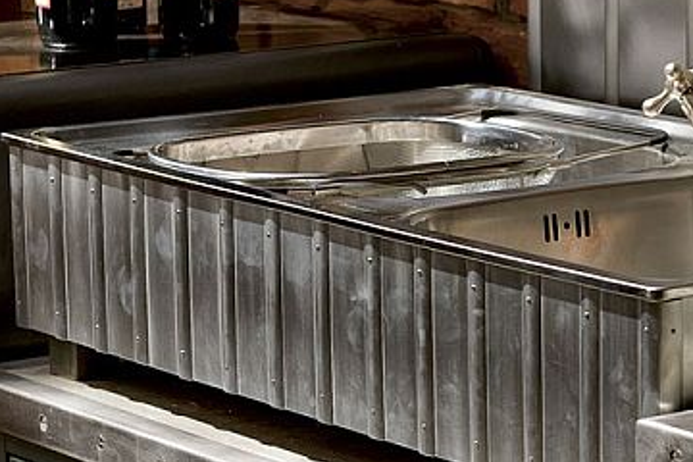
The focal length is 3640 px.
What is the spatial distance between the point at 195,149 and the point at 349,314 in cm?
69

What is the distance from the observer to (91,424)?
3.37 m

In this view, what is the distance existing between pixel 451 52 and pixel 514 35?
114 millimetres

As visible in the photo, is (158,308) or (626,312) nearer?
(626,312)

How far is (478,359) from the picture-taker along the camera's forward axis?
282 cm

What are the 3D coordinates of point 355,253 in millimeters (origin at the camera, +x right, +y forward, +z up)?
(7, 2959, -18)

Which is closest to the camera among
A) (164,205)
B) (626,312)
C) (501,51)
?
(626,312)

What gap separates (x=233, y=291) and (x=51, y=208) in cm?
37

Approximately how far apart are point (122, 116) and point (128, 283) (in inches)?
21.6

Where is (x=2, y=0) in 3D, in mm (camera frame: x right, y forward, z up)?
(-473, 5039, 317)

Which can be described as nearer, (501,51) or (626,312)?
(626,312)

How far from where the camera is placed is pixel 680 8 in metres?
3.84

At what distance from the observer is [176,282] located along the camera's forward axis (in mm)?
3268

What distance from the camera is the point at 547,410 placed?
273cm

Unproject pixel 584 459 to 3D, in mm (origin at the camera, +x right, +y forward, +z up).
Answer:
(176, 2696, -169)

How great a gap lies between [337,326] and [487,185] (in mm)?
429

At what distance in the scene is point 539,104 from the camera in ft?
12.7

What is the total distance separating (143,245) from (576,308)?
2.42ft

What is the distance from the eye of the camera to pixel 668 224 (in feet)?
11.0

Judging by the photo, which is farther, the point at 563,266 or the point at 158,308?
the point at 158,308

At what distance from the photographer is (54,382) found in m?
3.58

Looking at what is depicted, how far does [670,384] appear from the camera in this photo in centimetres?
260

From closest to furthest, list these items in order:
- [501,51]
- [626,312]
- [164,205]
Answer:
[626,312] < [164,205] < [501,51]
